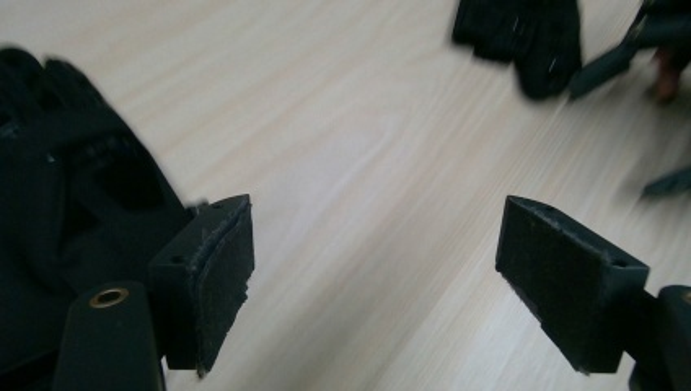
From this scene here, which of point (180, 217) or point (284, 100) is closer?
point (180, 217)

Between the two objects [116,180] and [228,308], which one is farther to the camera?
[116,180]

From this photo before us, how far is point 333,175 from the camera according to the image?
0.207 m

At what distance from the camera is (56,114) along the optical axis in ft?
0.658

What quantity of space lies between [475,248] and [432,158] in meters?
0.060

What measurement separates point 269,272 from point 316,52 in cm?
16.2

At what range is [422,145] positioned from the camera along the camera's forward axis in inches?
8.75

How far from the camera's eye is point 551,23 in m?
0.265

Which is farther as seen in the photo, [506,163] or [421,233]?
[506,163]

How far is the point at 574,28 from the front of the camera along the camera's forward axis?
0.266 m

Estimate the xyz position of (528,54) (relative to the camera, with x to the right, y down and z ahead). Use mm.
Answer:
(131, -101, 251)

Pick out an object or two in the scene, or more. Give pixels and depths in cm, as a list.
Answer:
- desk (351, 163): 21.2 cm
- black glove (57, 212): 17.3 cm

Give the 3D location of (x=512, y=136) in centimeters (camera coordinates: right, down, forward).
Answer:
(10.9, -3.9, 23.1)

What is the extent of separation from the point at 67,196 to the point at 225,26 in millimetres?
160

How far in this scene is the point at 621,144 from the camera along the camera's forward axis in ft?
0.765

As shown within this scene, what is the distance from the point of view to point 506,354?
168 mm

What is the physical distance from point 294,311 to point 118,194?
10.7 centimetres

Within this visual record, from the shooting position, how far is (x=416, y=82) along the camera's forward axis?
24.8cm
